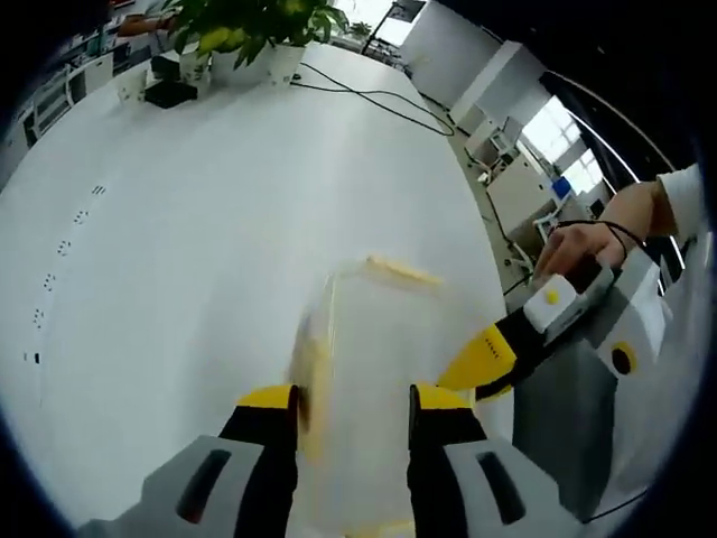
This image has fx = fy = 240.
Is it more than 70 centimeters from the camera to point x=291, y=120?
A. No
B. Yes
A

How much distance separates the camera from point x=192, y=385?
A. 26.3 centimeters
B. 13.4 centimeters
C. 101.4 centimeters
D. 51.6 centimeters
B

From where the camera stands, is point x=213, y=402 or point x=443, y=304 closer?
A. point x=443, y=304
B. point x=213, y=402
B

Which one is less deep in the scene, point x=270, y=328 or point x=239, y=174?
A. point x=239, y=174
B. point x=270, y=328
B

